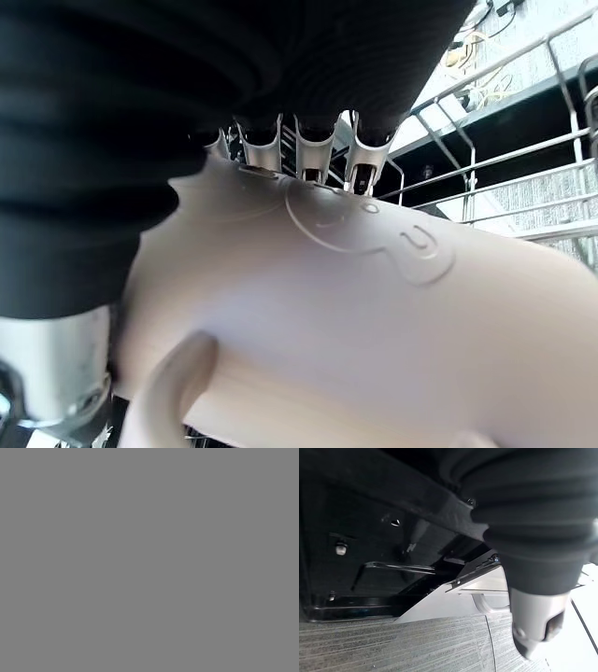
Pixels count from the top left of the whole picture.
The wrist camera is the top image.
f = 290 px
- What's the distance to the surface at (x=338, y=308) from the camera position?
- 7.4 cm
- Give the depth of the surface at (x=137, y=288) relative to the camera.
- 7.7 cm
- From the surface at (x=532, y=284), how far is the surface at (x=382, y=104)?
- 6.2 cm
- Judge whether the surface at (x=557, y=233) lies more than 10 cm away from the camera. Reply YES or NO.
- YES
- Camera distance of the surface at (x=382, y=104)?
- 7.8 cm
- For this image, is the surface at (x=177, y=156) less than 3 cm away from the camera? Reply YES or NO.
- NO
